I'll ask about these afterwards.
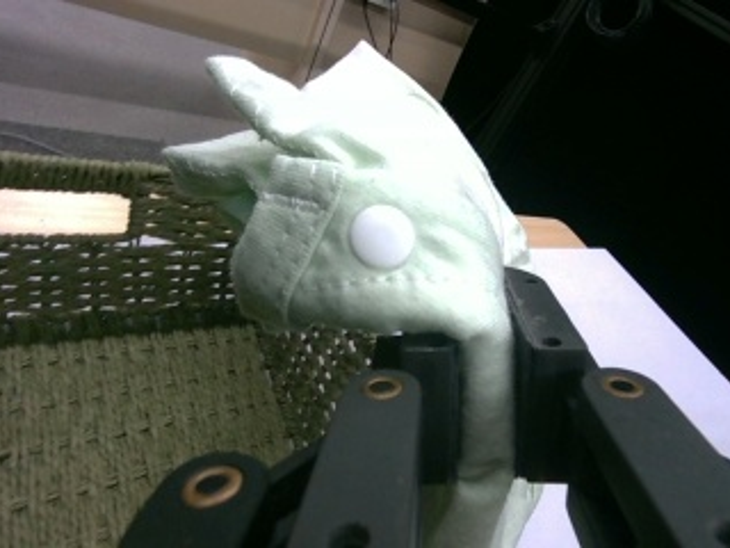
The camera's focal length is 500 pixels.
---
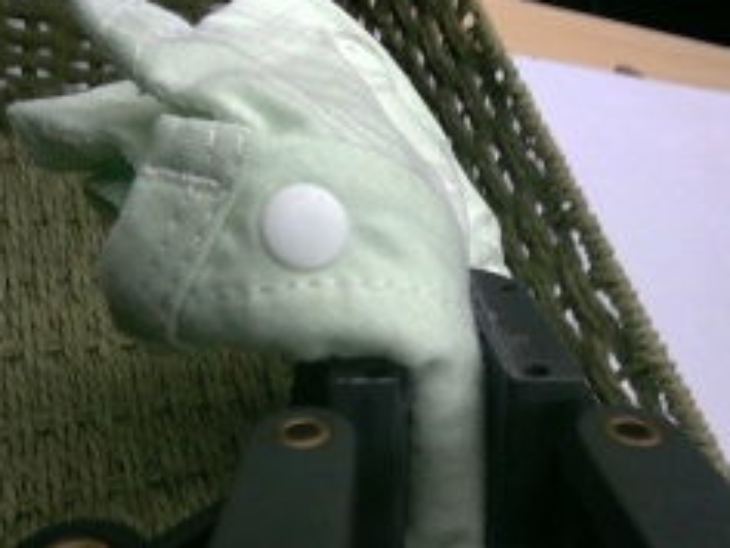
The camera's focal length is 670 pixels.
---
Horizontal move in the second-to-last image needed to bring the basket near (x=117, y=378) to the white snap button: right.
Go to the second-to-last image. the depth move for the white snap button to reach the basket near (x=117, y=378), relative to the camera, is farther
